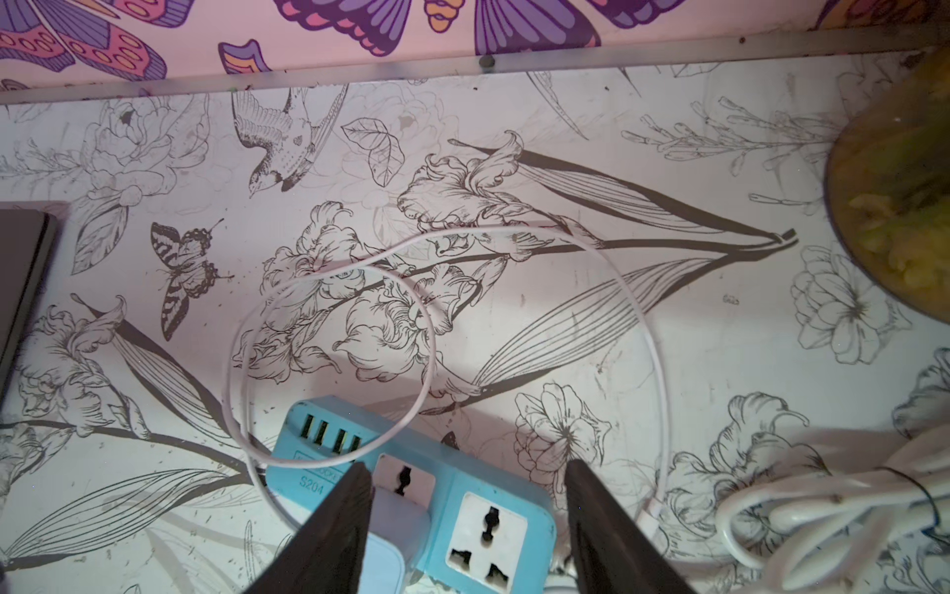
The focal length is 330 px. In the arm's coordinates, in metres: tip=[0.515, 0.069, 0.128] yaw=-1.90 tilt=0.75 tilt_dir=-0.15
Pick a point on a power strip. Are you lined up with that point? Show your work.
Power strip: pixel (486, 551)
Where the gripper would land, going straight down: (498, 434)
Offset right in the image ≈ -0.004 m
Offset up in the image ≈ -0.048 m
Image right, in the arm's axes = (cos(yaw), sin(yaw)) = (cos(-1.90), sin(-1.90)) = (-0.323, -0.946)
Image up, in the arm's axes = (-sin(yaw), cos(yaw)) = (0.946, -0.323)
Move = offset right · image right + offset up · image up = -0.004 · (-0.323, -0.946) + (-0.048) · (0.946, -0.323) = (-0.044, 0.019) m
New position = tip + move = (0.515, 0.069) + (-0.044, 0.019) = (0.471, 0.088) m
Distance to move = √((-0.044)² + 0.019²) = 0.048 m
Lined up (within 0.02 m)? 0.048 ≥ 0.02, so no
